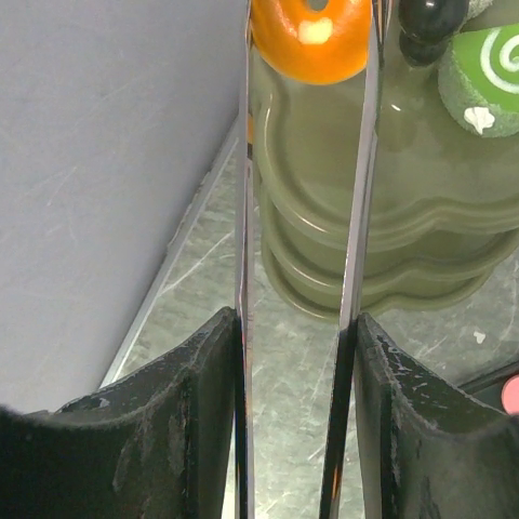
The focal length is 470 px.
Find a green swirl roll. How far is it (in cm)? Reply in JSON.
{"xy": [506, 64], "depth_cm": 22.4}
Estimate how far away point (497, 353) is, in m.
0.478
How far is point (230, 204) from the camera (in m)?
0.510
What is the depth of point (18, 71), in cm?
24.9
